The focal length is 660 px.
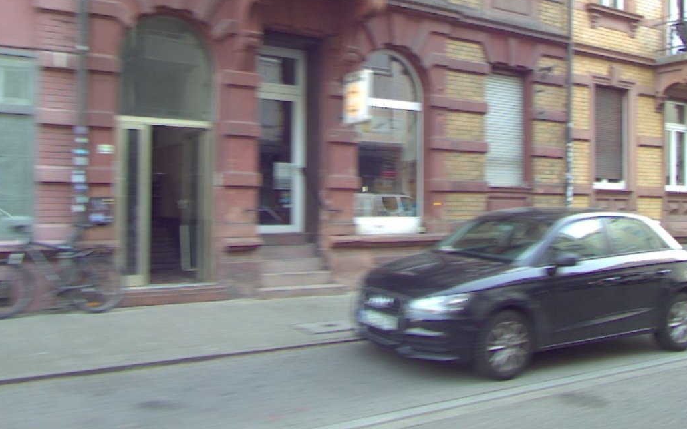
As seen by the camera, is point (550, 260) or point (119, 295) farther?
point (119, 295)

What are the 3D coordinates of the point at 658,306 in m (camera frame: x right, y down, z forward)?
(3.20, 0.90, 6.99)

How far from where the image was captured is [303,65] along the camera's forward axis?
1055 cm

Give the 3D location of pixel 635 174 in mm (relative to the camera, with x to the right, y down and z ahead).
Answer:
(6344, -853, 14786)

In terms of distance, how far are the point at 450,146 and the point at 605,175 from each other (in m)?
5.21

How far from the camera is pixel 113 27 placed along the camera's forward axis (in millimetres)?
8202

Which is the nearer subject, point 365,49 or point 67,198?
point 67,198

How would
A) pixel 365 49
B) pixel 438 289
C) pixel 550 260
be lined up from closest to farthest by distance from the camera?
pixel 438 289, pixel 550 260, pixel 365 49

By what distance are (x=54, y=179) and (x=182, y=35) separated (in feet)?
13.1

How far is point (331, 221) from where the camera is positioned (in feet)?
33.6

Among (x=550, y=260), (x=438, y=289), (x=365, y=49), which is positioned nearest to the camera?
(x=438, y=289)

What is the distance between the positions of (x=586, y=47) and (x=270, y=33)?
7.17 m

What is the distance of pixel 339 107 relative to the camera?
1020cm

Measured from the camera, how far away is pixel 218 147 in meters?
9.17

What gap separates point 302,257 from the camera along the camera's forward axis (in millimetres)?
10073

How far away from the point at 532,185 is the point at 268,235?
550cm

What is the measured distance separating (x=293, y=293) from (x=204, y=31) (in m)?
3.77

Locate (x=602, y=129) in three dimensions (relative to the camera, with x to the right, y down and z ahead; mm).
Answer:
(5503, -1756, 14366)

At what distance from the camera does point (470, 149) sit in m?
12.0

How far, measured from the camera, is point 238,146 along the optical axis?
9267mm

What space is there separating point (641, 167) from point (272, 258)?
9260 mm

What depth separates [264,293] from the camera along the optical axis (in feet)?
30.1

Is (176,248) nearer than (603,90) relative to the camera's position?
Yes
